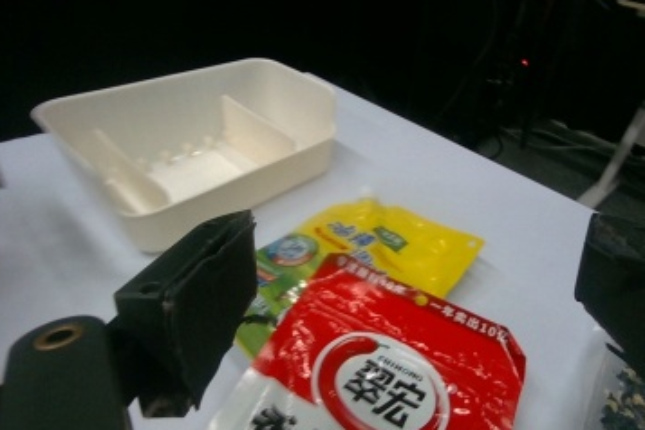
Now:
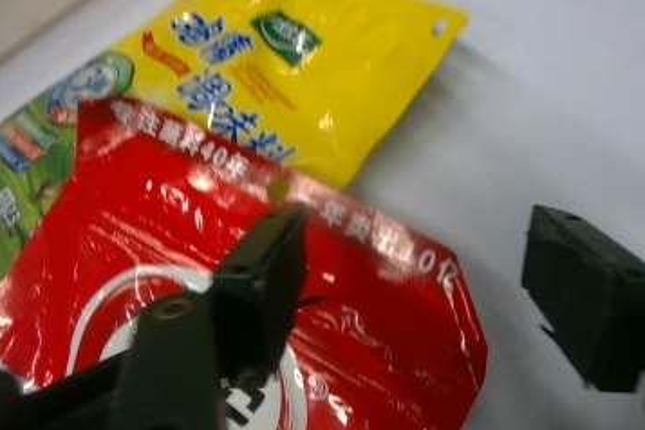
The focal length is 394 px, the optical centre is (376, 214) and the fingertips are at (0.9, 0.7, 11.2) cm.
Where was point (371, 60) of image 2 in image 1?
[436, 255]
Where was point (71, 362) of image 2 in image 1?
[315, 376]
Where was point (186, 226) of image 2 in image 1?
[375, 314]
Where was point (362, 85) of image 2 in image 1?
[434, 265]
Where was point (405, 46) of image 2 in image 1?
[453, 250]
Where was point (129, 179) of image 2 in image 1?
[342, 291]
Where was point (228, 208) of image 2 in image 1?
[396, 307]
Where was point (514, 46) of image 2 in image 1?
[496, 257]
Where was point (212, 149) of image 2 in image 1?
[385, 281]
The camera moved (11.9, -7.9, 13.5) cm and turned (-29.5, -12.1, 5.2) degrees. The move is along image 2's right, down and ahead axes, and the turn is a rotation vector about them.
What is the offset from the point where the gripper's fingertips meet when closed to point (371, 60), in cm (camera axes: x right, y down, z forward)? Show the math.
In image 1: (436, 255)
Lens distortion: small
With the camera's turn undone = (436, 255) rotated by (29.5, 12.1, -5.2) degrees = (531, 26)
Parallax in x = 531 - 371 = 160 px
Pixels from centre = 531 - 376 = 155 px
Depth = (focal length * move right - pixels from centre * move ahead) / parallax = (394 * 11.9 - 155 * 13.5) / 160 = (4688.6 - 2092.5) / 160 = 2596.1 / 160 = 16.2 cm
Right of the camera = (x - centre x) * depth / focal length = (371 - 376) * 16.2 / 394 = -0.2 cm
Down from the camera = (y - centre y) * depth / focal length = (60 - 214) * 16.2 / 394 = -6.3 cm
From the fingertips = (right, down, depth) - fingertips = (-0.2, -6.3, 16.2) - (0.9, 0.7, 11.2) = (-1.1, -7.0, 5.0) cm
Is that point where the fingertips would close? no
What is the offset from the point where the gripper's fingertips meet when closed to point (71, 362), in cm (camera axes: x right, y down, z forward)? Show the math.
In image 1: (315, 376)
Lens distortion: small
With the camera's turn undone = (315, 376) rotated by (29.5, 12.1, -5.2) degrees = (407, 164)
Parallax in x = 407 - 71 = 336 px
Pixels from centre = 407 - 376 = 31 px
Depth = (focal length * move right - pixels from centre * move ahead) / parallax = (394 * 11.9 - 31 * 13.5) / 336 = (4688.6 - 418.5) / 336 = 4270.1 / 336 = 12.7 cm
Right of the camera: about -10.0 cm
Down from the camera: about 4.8 cm
From the fingertips = (right, down, depth) - fingertips = (-10.0, 4.8, 12.7) - (0.9, 0.7, 11.2) = (-10.9, 4.1, 1.5) cm
Is that point where the fingertips would close? no
